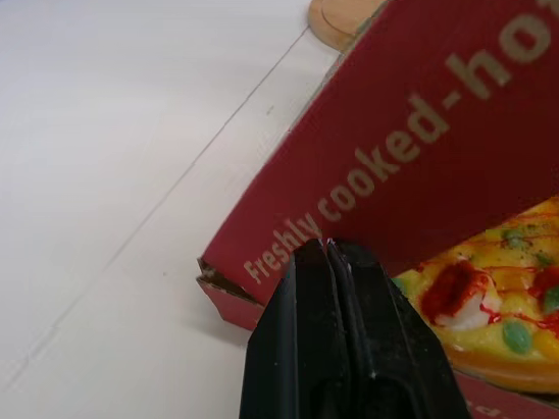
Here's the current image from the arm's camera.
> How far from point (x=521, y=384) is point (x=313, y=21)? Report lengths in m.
Around 0.363 m
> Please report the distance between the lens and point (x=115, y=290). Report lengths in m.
Around 0.209 m
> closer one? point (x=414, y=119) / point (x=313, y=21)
Point (x=414, y=119)
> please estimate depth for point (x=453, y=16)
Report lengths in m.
Around 0.064 m
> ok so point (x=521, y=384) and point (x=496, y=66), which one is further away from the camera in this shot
Point (x=521, y=384)
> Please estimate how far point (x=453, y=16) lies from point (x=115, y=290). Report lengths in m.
Around 0.198 m
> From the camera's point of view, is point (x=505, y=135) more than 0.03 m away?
Yep
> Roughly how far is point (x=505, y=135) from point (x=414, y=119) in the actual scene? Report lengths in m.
Around 0.016 m
